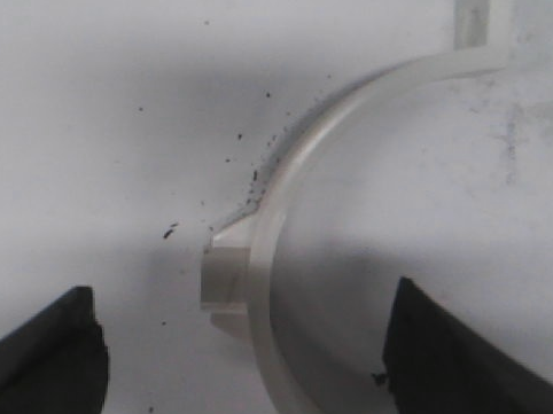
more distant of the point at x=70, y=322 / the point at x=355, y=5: the point at x=355, y=5
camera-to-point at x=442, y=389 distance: 9.8 cm
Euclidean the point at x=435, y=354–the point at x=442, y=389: 0.6 cm
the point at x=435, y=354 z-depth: 10.1 cm
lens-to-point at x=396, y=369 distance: 12.0 cm
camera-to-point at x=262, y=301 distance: 14.3 cm
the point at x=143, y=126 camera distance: 15.3 cm
